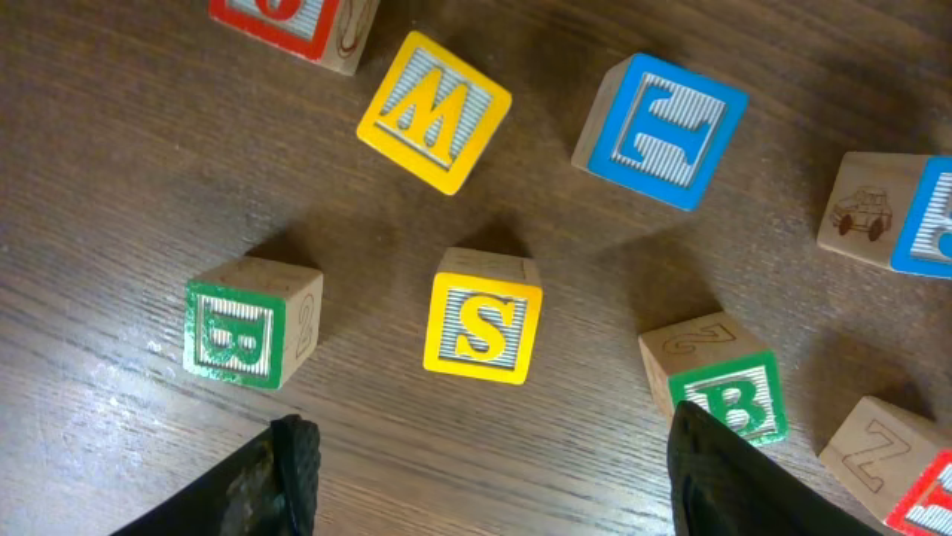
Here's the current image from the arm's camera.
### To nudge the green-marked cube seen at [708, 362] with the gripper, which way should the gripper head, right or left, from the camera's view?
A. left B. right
B. right

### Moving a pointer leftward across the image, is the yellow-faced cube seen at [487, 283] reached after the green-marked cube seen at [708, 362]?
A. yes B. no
A. yes

